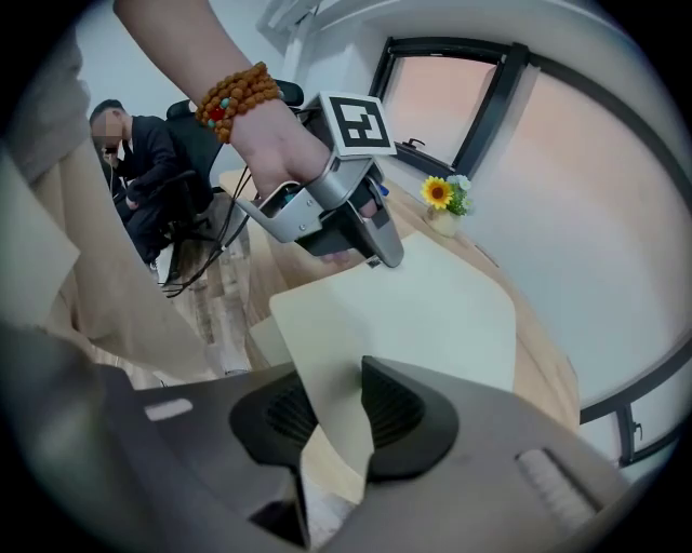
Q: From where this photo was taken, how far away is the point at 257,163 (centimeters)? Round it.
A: about 12 centimeters
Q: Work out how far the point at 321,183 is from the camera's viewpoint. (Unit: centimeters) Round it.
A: about 12 centimeters
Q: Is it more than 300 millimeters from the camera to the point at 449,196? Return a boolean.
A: true
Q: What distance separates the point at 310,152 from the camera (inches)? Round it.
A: about 5 inches
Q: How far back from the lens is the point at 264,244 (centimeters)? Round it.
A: about 26 centimeters
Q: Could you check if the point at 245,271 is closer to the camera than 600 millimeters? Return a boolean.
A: false
